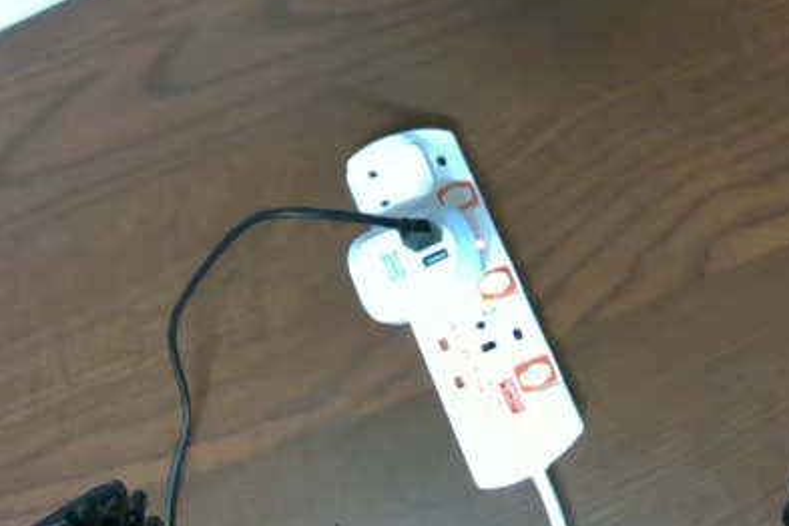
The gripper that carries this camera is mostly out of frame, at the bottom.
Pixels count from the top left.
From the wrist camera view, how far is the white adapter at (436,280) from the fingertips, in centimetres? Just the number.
24.2
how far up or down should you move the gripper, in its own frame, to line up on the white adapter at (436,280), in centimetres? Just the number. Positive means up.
-6.9
